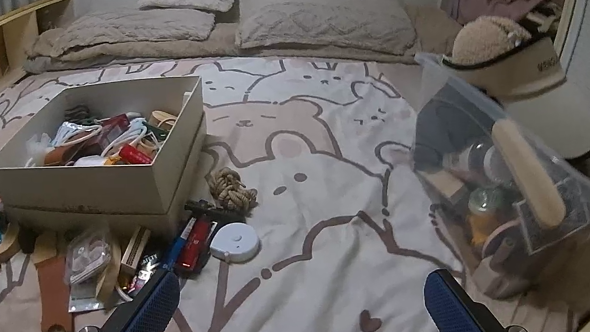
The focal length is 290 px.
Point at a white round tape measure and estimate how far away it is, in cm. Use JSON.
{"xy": [236, 241], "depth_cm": 33.1}
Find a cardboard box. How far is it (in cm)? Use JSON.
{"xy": [130, 196], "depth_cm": 27.8}
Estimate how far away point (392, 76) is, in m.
0.83
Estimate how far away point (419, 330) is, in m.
0.25
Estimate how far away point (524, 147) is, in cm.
22.9
